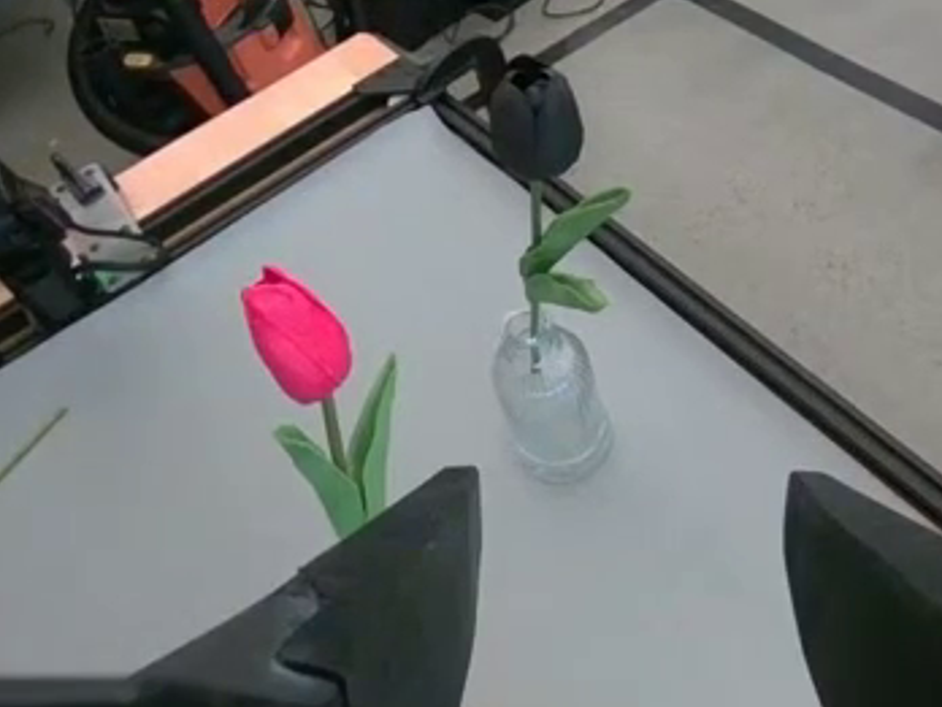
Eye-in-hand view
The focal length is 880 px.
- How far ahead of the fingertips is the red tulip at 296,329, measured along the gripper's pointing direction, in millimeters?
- 167mm
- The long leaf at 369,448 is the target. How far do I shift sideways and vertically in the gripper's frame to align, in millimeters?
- 78mm left, 86mm down
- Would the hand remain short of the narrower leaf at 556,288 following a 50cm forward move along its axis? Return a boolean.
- False
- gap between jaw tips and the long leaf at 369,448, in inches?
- 8.6in
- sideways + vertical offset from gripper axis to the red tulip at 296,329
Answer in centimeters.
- 9.4cm left, 3.6cm down
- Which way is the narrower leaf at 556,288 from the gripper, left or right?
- Left
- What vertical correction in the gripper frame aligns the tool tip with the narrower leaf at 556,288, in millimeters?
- 59mm down
